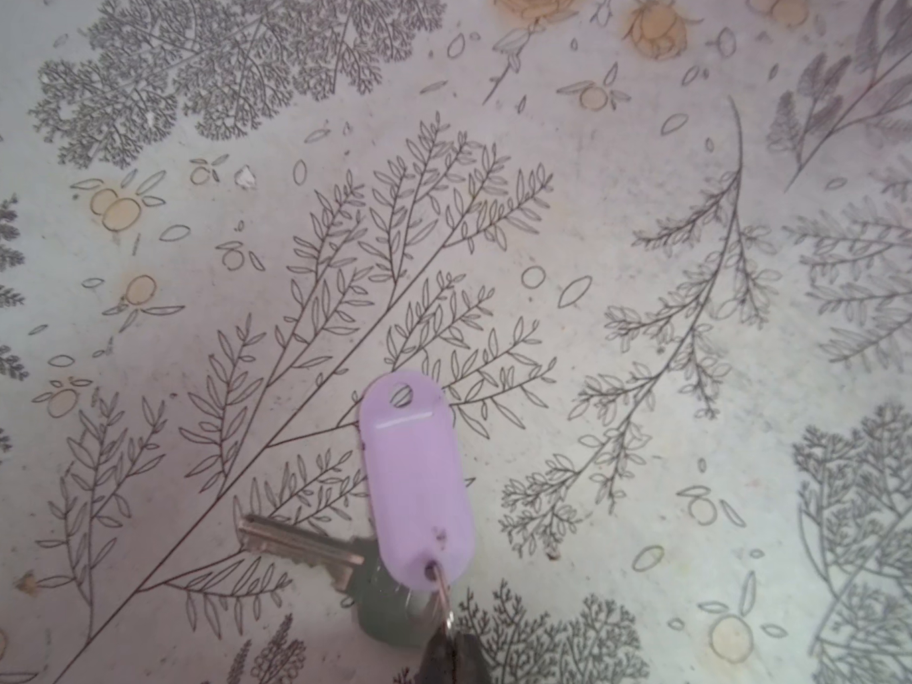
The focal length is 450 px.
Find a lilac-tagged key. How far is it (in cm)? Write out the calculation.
Position in the image: (422, 513)
Edge pixels: (368, 490), (461, 471)
Size in pixels = √((461 - 368)² + (490 - 471)²) = 95 px
Physical size ≈ 2.2 cm
Distance from the camera = focal length · physical size / size in pixels = 450 · 2.2 / 95 = 10.4 cm
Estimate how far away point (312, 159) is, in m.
0.130
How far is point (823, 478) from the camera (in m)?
0.105
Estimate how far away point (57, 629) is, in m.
0.106
